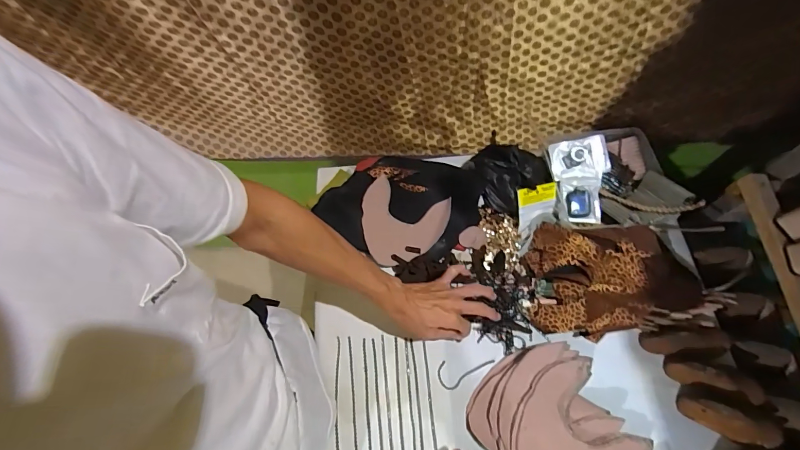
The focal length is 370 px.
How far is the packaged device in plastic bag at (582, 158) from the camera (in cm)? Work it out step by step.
Edge pixels: (549, 166), (608, 155)
True size ≈ 11.3 cm
Size in pixels = √((608 - 549)² + (166 - 155)²) = 60 px
Distance from the camera = focal length × true size / size in pixels = 370 × 11.3 / 60 = 69.7 cm
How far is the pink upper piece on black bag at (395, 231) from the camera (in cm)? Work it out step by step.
Edge pixels: (385, 175), (385, 267)
True size ≈ 17.4 cm
Size in pixels = 267 - 175 = 92 px
Distance from the camera = focal length × true size / size in pixels = 370 × 17.4 / 92 = 70.0 cm
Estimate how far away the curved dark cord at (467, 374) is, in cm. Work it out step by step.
Edge pixels: (440, 364), (493, 363)
True size ≈ 8.9 cm
Size in pixels = √((493 - 440)² + (364 - 363)²) = 53 px
Distance from the camera = focal length × true size / size in pixels = 370 × 8.9 / 53 = 62.1 cm
